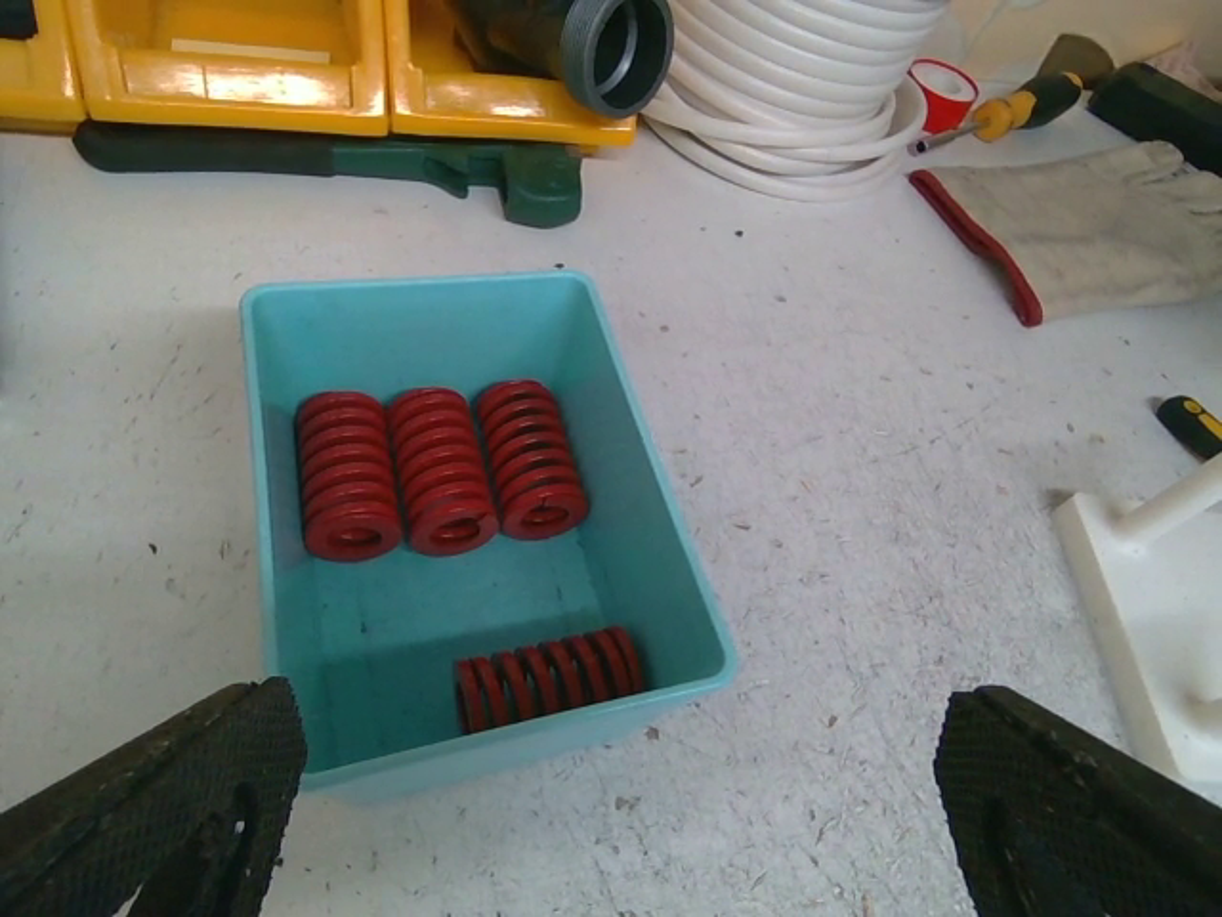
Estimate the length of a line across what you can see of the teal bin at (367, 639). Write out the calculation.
True size ≈ 10.7 cm
Edge pixels: (261, 562), (654, 451)
Size in the image = √((654 - 261)² + (562 - 451)²) = 408 px
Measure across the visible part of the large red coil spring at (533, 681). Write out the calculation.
True size ≈ 5.4 cm
Edge pixels: (458, 698), (639, 658)
Size in the image = √((639 - 458)² + (698 - 658)²) = 185 px
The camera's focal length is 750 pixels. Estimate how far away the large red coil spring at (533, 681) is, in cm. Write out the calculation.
Depth = focal length · true size / size in the image = 750 · 5.4 / 185 = 21.9 cm
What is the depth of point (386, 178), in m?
0.359
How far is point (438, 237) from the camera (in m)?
0.345
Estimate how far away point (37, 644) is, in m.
0.216
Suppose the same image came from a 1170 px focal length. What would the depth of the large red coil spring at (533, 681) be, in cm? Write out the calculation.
Depth = focal length · true size / size in the image = 1170 · 5.4 / 185 = 34.2 cm
